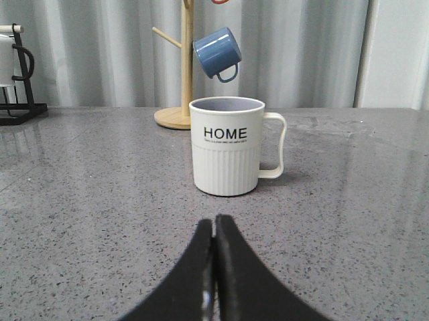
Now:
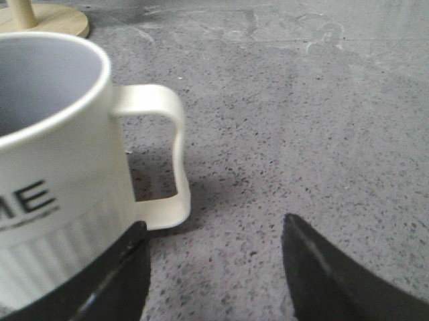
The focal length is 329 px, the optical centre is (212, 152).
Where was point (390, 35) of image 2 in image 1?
[407, 132]
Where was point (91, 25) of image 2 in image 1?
hidden
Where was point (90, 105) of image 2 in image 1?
[261, 110]
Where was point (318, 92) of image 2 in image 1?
[353, 151]
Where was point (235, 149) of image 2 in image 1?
[303, 166]
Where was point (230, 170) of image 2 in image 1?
[300, 171]
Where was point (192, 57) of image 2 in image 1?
[278, 134]
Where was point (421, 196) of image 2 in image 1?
[402, 187]
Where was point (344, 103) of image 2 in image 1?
[368, 156]
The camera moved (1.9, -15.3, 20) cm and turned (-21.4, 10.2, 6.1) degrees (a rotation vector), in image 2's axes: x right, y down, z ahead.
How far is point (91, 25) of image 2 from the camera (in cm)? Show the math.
In image 1: hidden, so can't triangulate
Estimated depth ≈ 39.0 cm
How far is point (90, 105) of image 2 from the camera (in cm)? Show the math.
In image 1: (261, 110)
Lens distortion: small
Corrected for the turn = (261, 110) rotated by (21.4, -10.2, -6.1) degrees = (192, -29)
Shift in y = -29 - 105 = -134 px
Pixels from centre = -29 - 152 = -181 px
Depth = (focal length × move down - pixels from centre × move ahead) / shift = (329 × (-15.3) - (-181) × 20) / (-134) = (-5033.7 - (-3620)) / (-134) = -1413.7 / (-134) = 10.6 cm
